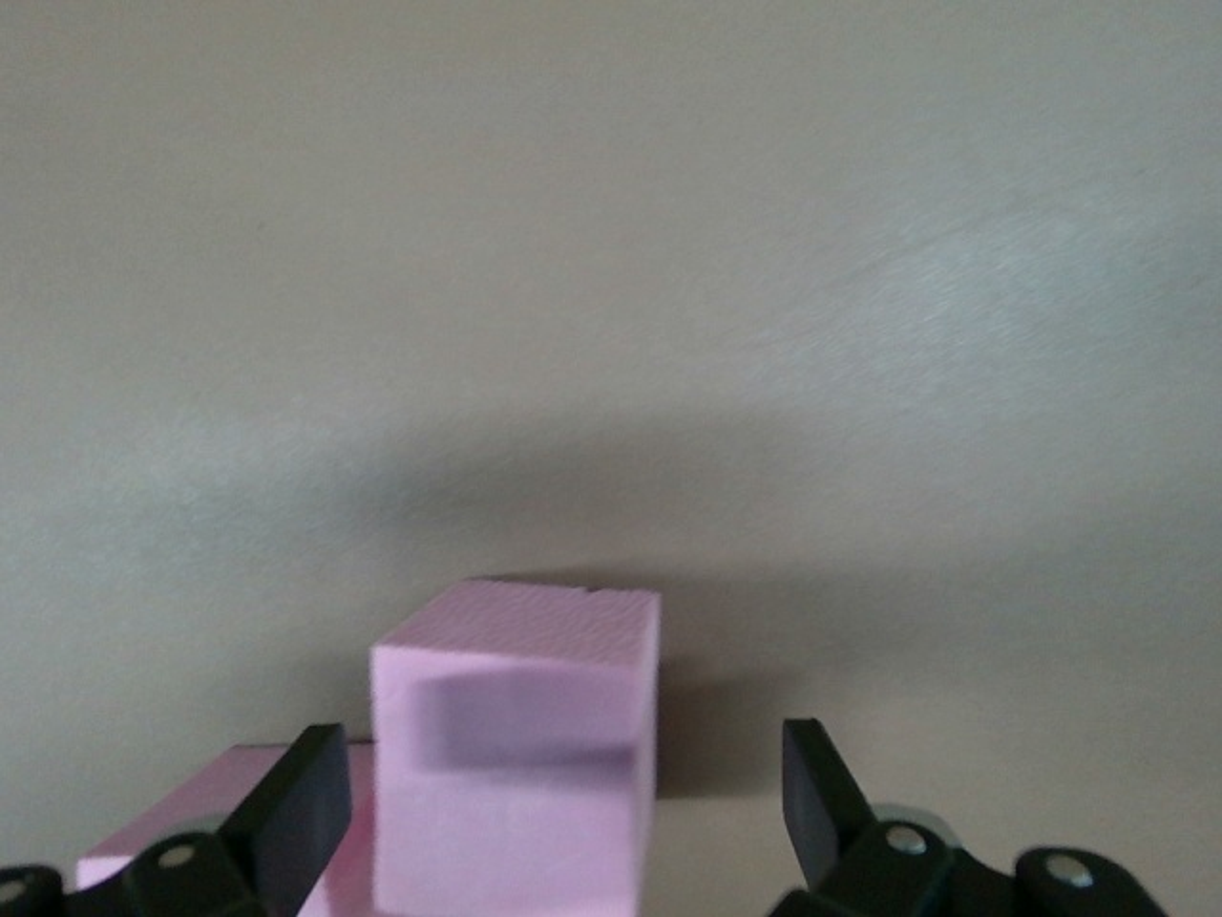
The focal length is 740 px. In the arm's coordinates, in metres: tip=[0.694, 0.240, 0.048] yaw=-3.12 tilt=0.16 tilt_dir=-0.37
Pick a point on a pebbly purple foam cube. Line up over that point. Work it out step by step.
Pebbly purple foam cube: pixel (516, 688)
Where the gripper would land: (566, 730)
Error right in the image ≈ -0.009 m
Error up in the image ≈ 0.011 m
Image right, in the arm's axes = (cos(yaw), sin(yaw)) = (cos(-3.12), sin(-3.12)) = (-1.000, -0.022)
Image up, in the arm's axes = (-sin(yaw), cos(yaw)) = (0.022, -1.000)
Move = error right × image right + error up × image up = -0.009 × (-1.000, -0.022) + 0.011 × (0.022, -1.000) = (0.009, -0.011) m
Target = tip + move = (0.694, 0.240) + (0.009, -0.011) = (0.703, 0.229) m
Distance to move = √(0.009² + (-0.011)²) = 0.014 m
Already lined up (within 0.02 m)? 0.014 < 0.02, so yes
